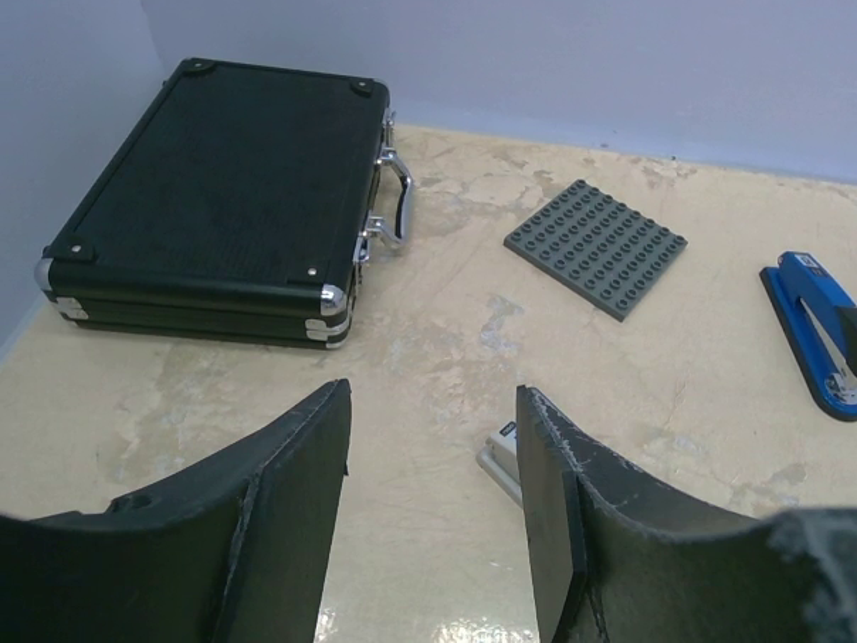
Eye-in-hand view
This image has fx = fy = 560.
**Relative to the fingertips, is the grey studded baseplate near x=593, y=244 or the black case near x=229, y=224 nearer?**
the black case

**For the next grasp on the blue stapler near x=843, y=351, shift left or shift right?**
right

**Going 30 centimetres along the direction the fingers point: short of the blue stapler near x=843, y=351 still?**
no

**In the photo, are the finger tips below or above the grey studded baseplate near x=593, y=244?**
below

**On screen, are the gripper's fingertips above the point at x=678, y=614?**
yes

